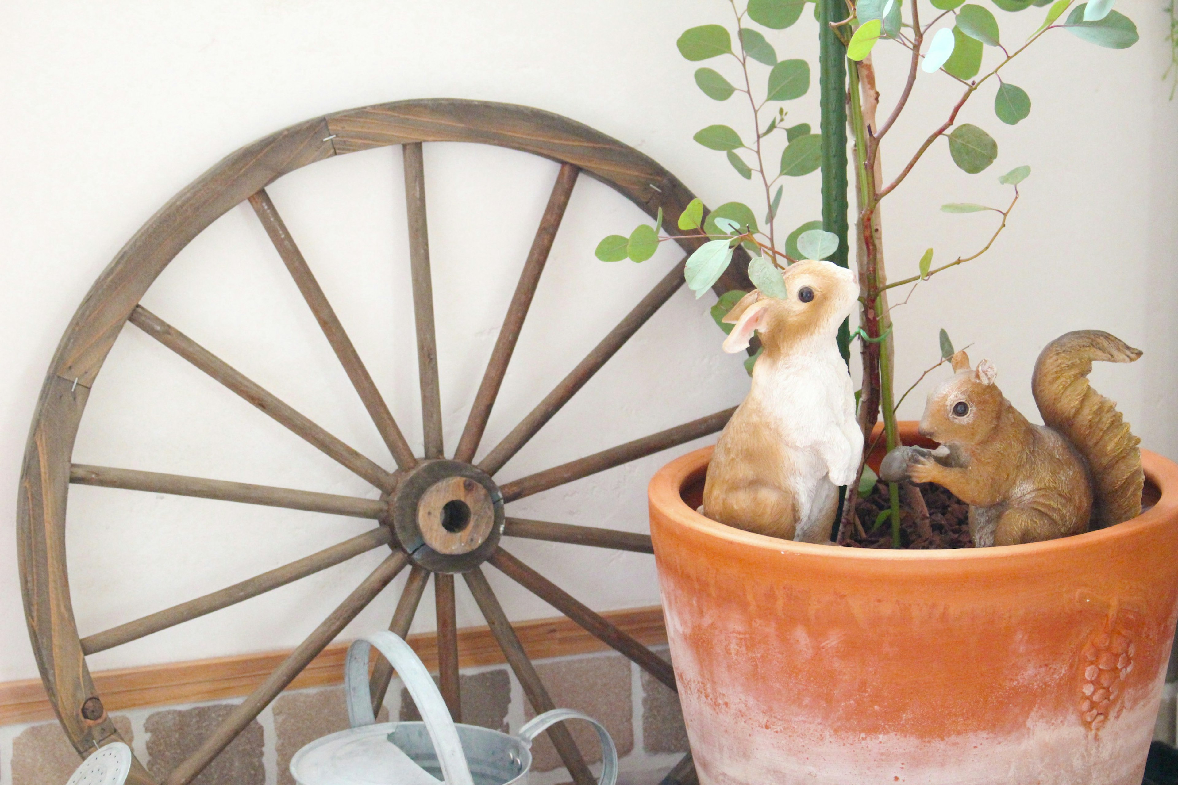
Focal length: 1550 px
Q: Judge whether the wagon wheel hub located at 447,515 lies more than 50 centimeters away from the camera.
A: yes
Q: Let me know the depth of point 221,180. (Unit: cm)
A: 112.6 centimeters or so.
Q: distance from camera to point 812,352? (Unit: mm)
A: The camera is 994 millimeters from point 812,352.
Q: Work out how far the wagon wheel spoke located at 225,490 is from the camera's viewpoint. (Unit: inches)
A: Close to 45.2 inches.
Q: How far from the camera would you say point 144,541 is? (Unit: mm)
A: Approximately 1186 millimeters.
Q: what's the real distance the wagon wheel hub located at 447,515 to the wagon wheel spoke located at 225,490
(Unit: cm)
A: Around 17.4 centimeters, point to point.
